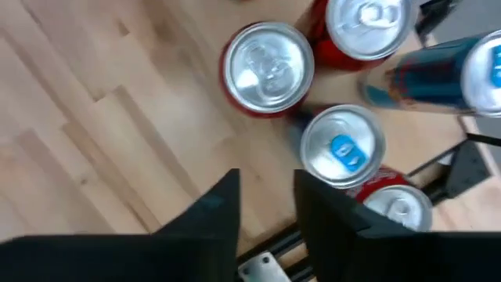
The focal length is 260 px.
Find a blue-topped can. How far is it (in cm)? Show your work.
Position in the image: (341, 144)
Opposite edges: (299, 149), (384, 144)
Span in the image = √((384 - 299)² + (149 - 144)²) = 85 px
Real span ≈ 5.4 cm
Depth = focal length · real span / span in the image = 260 · 5.4 / 85 = 16.5 cm
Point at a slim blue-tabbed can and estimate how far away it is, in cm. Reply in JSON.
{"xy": [441, 78], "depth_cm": 16.4}
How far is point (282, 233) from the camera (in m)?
0.350
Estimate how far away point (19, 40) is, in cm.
30.4
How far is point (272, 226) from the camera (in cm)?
35.4
